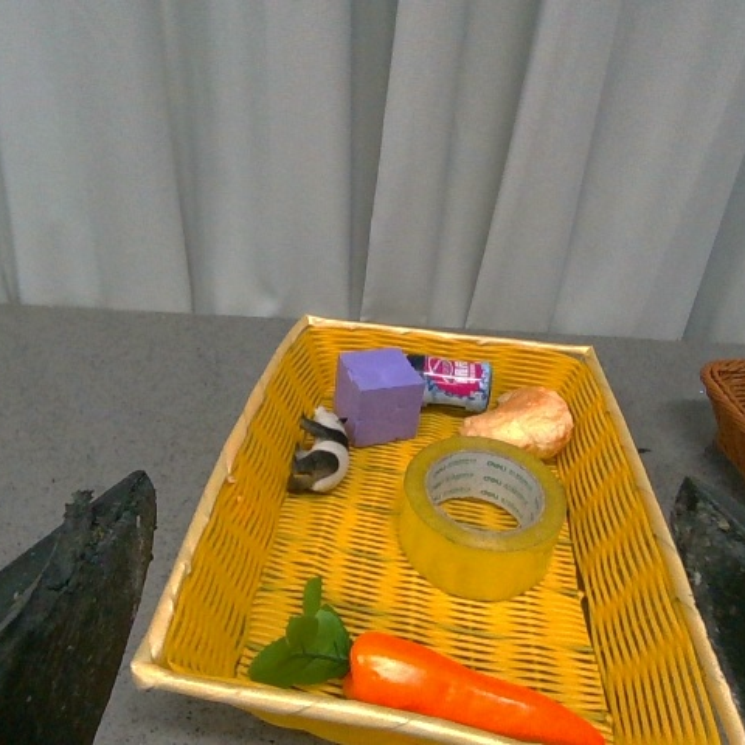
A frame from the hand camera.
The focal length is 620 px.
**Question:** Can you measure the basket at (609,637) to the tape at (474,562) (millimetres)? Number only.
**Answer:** 93

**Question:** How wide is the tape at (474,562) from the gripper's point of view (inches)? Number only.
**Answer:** 4.0

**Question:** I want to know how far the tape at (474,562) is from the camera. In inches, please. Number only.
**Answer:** 15.2

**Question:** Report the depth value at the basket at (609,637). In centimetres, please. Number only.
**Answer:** 37.8

